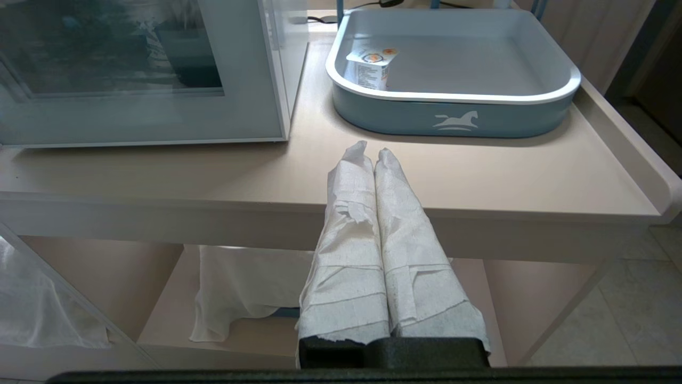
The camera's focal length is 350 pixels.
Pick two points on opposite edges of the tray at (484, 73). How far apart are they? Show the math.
Real size ≈ 34.7 cm
Opposite edges: (328, 73), (579, 73)
Size in pixels = 579 − 328 = 251 px
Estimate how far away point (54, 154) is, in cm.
46.8
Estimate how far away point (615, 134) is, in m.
0.430
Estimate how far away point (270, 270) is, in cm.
69.6
